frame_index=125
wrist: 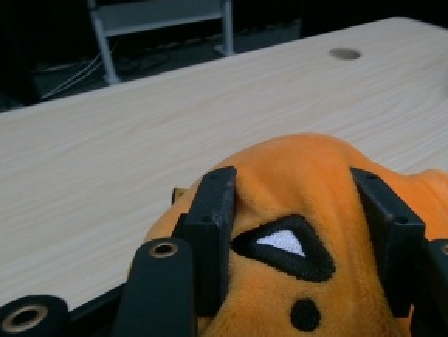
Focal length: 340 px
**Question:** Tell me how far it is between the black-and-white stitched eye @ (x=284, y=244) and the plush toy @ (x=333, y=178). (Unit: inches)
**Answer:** approx 1.0 inches

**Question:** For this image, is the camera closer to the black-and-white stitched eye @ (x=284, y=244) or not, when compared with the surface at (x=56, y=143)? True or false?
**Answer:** true

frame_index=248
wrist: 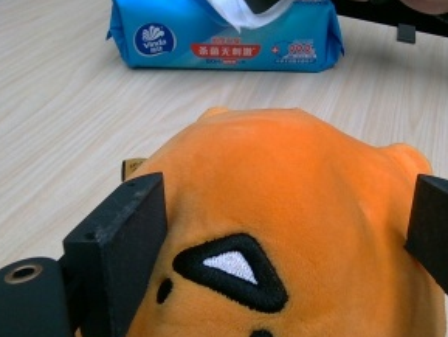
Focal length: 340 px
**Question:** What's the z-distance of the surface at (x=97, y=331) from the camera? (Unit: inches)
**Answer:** I'd estimate 2.7 inches.

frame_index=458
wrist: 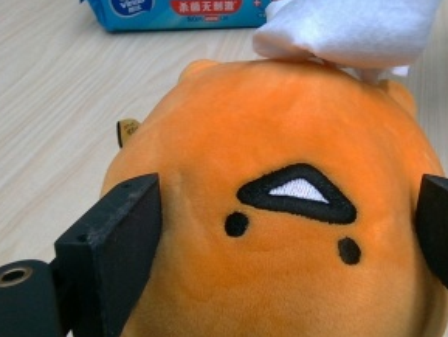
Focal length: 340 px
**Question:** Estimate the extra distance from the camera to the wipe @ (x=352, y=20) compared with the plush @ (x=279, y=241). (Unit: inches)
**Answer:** by 0.8 inches

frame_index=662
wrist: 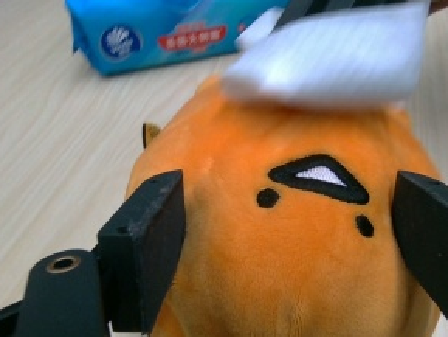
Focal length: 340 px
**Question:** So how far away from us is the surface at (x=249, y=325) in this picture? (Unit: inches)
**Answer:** Maybe 3.0 inches.

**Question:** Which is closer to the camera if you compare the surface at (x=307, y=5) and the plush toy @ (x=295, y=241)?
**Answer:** The plush toy @ (x=295, y=241), it seems.

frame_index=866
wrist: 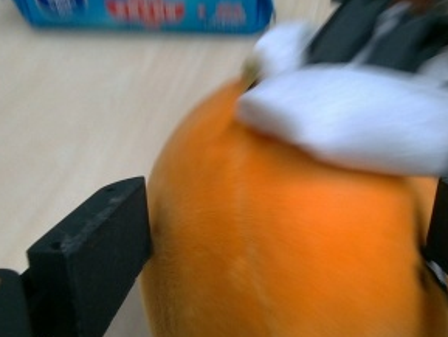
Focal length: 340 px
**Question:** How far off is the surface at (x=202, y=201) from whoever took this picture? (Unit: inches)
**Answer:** 3.6 inches, roughly.

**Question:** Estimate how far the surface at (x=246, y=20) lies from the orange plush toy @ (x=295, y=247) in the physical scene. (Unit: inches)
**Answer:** My estimate is 10.3 inches.

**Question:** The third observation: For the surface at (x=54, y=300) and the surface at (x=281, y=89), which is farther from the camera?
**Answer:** The surface at (x=281, y=89) is the more distant one.

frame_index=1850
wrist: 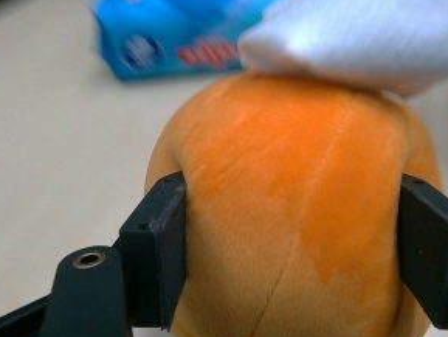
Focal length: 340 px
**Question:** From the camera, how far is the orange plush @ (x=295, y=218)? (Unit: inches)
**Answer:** Approximately 2.8 inches.

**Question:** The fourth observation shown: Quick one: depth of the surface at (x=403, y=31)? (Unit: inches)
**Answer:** 3.4 inches from the camera.

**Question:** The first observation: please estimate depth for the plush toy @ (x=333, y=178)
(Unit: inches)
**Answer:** I'd say 3.6 inches.

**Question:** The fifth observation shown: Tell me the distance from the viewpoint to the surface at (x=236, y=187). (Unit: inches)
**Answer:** Around 3.5 inches.

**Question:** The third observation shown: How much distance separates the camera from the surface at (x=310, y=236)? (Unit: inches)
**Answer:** The surface at (x=310, y=236) sits about 3.1 inches away.

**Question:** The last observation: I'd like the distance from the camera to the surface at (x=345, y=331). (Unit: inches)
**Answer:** Roughly 2.8 inches from the viewpoint.

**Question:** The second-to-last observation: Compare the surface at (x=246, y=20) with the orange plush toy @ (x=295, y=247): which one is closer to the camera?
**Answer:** Looks like the orange plush toy @ (x=295, y=247).

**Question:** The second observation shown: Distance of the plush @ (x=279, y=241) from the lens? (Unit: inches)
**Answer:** I'd say 3.2 inches.

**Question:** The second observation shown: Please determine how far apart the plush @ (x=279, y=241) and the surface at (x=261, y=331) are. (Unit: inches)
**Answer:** Approximately 0.8 inches.

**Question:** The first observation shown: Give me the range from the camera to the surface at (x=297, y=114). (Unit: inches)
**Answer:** Approximately 14.6 inches.

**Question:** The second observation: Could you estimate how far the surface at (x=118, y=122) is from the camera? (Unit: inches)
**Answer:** It's 10.6 inches away.

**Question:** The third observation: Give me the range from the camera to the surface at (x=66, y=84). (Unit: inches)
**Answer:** 10.5 inches.

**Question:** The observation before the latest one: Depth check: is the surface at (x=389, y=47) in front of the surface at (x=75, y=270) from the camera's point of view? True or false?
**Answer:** false

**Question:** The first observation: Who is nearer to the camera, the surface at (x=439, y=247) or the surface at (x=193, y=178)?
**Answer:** The surface at (x=439, y=247), I think.

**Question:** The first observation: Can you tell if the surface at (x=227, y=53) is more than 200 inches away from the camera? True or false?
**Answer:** false

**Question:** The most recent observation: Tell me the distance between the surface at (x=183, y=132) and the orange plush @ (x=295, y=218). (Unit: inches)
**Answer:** 1.5 inches or so.

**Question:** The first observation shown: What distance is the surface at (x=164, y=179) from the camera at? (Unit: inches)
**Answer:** About 11.8 inches from the camera.

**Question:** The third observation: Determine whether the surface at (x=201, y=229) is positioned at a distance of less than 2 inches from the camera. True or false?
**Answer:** false

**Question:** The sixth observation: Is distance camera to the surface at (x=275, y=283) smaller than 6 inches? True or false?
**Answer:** true

